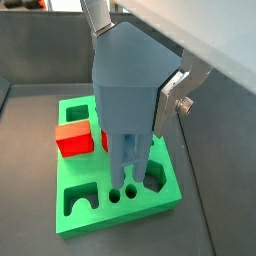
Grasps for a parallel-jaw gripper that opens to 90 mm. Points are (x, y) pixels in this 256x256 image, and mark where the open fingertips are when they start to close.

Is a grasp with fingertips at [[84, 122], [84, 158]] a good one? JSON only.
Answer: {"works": true}

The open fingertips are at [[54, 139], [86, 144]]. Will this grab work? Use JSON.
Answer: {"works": false, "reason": "finger_hits_object"}

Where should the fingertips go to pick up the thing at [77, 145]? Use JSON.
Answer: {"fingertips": [[54, 149], [97, 141]]}

